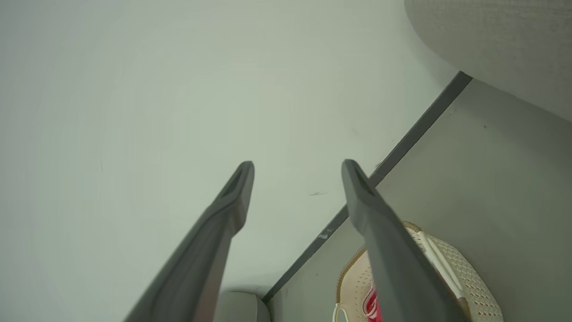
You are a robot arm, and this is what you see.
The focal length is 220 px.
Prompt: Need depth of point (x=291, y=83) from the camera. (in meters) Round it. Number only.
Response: 0.52

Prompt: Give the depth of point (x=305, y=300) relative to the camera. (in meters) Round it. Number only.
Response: 0.90

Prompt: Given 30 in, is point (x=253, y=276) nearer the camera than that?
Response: No

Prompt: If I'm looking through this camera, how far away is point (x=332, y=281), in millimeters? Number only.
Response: 788

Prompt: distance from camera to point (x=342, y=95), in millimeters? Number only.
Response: 542

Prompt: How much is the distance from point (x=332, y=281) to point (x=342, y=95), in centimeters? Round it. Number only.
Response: 64

